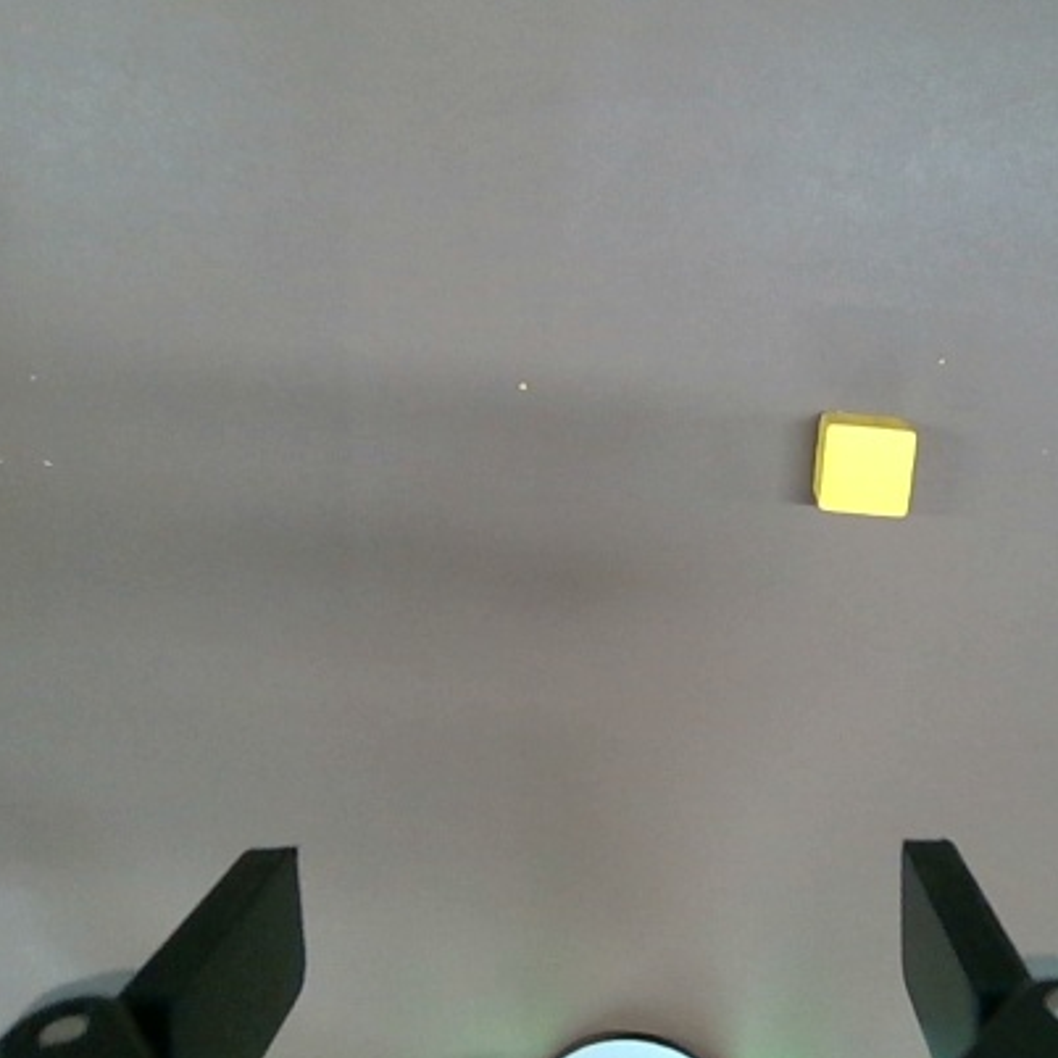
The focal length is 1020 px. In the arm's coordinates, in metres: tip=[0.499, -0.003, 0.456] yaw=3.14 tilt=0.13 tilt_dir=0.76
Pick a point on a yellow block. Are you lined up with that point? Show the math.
Yellow block: at (864, 453)
Spot straight below the gripper: (718, 431)
Gap right in the image ≈ 0.082 m
Gap up in the image ≈ -0.005 m
Image right, in the arm's axes = (cos(yaw), sin(yaw)) = (cos(3.14), sin(3.14)) = (-1.000, 0.002)
Image up, in the arm's axes = (-sin(yaw), cos(yaw)) = (-0.002, -1.000)
Move = gap right × image right + gap up × image up = 0.082 × (-1.000, 0.002) + (-0.005) × (-0.002, -1.000) = (-0.082, 0.005) m
New position = tip + move = (0.499, -0.003) + (-0.082, 0.005) = (0.417, 0.002) m
Length of the move = √((-0.082)² + 0.005²) = 0.082 m
Lined up (within 0.02 m)? 0.082 ≥ 0.02, so no
